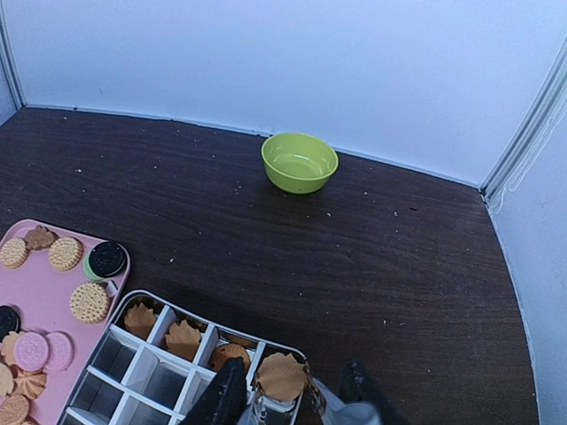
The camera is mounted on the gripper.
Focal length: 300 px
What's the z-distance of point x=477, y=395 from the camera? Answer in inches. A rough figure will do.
11 inches
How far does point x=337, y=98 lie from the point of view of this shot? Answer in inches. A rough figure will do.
20 inches
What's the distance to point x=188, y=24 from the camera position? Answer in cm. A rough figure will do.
43 centimetres
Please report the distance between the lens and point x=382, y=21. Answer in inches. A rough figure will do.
15 inches
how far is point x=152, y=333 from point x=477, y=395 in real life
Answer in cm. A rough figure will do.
37 centimetres
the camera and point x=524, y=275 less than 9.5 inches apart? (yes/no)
No
